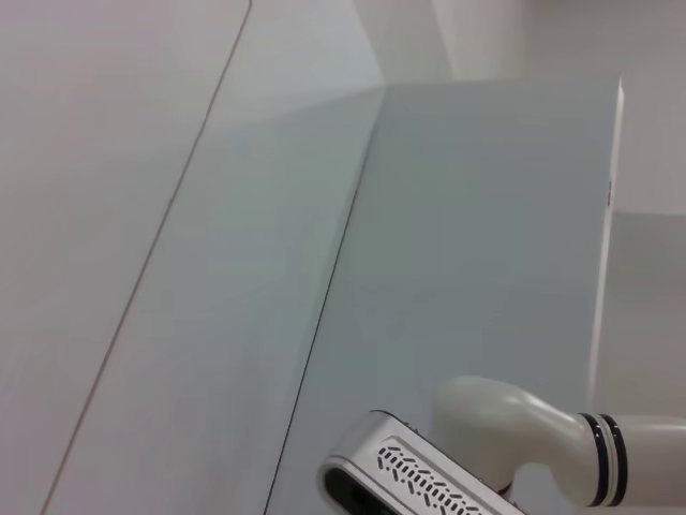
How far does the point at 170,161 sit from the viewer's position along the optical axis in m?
0.662

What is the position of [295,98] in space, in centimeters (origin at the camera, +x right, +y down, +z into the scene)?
(-5.4, -21.7, 87.1)

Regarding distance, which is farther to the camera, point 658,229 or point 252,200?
point 658,229

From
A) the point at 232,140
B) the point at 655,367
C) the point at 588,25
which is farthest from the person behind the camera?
the point at 588,25

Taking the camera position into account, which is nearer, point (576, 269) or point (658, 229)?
point (576, 269)

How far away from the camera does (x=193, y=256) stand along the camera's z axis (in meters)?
0.703

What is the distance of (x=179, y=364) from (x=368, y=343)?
0.316 metres

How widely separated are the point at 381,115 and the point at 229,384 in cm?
54.4

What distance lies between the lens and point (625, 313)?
5.662ft

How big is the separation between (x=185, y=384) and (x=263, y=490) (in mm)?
245

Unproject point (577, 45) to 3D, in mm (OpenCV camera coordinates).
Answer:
(780, -696, 2132)

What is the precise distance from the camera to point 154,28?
63.1 centimetres

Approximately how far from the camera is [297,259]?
2.961 ft

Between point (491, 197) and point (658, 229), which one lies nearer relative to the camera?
point (491, 197)

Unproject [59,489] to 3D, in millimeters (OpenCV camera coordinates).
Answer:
(-236, 196, 564)

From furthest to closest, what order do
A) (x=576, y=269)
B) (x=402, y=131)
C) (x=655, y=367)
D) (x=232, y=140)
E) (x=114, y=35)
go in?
(x=655, y=367), (x=402, y=131), (x=576, y=269), (x=232, y=140), (x=114, y=35)

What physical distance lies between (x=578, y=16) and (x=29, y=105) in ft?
6.821

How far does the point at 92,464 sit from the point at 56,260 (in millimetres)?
192

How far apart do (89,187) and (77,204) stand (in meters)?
0.020

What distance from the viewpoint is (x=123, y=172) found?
60.7cm

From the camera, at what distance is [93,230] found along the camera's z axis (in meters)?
0.580

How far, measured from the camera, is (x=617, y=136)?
0.965m

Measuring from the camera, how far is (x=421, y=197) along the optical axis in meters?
1.002
